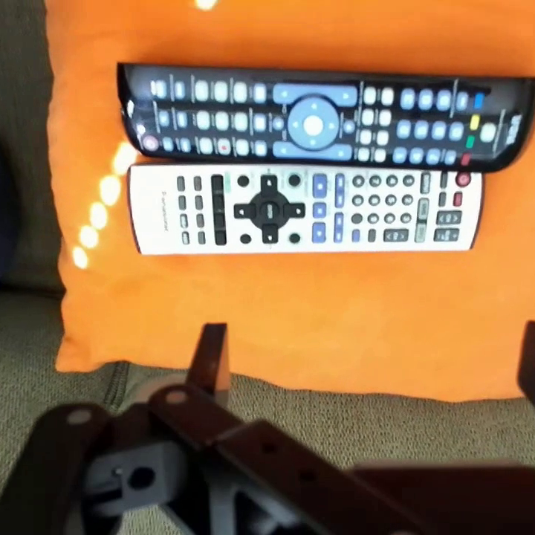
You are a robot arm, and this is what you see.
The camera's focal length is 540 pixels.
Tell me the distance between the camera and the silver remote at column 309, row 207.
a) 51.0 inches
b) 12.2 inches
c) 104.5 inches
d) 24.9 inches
b
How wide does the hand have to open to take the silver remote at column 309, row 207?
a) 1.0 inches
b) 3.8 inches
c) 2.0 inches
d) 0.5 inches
c
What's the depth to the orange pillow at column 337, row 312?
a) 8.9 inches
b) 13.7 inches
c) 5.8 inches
b
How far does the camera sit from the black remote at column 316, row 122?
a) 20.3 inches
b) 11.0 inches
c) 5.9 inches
b
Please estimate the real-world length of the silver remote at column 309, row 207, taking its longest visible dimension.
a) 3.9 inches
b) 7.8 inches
b
